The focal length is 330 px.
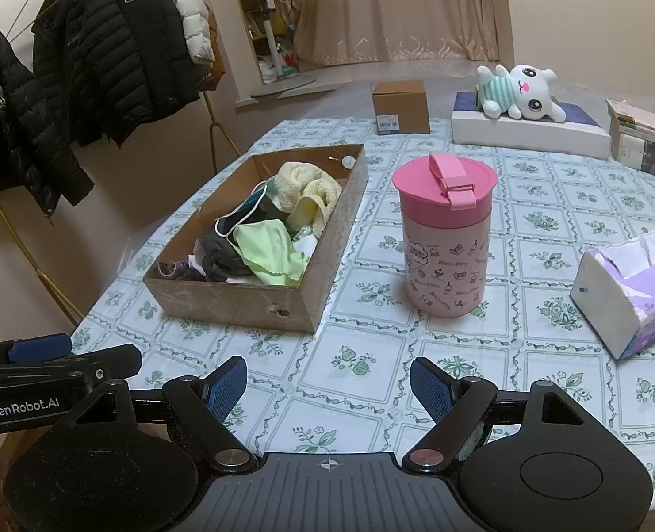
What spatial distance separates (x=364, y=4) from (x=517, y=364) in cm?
231.9

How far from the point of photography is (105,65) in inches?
28.27

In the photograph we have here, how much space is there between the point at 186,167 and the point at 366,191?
143.4 cm

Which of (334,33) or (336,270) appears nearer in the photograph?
(336,270)

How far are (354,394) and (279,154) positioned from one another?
0.448 meters

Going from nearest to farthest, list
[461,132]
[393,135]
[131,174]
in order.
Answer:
[461,132] → [393,135] → [131,174]

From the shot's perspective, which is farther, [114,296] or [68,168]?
[68,168]

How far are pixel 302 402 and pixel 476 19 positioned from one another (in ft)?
7.295

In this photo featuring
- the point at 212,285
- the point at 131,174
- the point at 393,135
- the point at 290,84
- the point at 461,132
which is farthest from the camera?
the point at 290,84

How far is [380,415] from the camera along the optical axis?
0.250 metres

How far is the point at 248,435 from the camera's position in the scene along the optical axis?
9.99 inches

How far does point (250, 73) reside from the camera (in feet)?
5.673

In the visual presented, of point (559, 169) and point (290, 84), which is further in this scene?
point (290, 84)

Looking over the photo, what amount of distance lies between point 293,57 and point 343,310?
7.416 feet

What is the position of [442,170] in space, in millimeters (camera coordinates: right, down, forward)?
(90, -76, 243)

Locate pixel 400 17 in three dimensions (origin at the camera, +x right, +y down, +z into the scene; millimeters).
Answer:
(470, -1625, 1661)

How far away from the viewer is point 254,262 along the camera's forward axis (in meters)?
0.352

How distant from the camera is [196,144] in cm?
163.7

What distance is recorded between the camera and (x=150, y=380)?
321 millimetres

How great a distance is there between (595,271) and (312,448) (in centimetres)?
30.1

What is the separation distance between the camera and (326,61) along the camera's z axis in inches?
81.48

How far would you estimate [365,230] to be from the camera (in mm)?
445

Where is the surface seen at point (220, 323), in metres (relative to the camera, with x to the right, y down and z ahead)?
(-0.125, 0.067, 0.367)
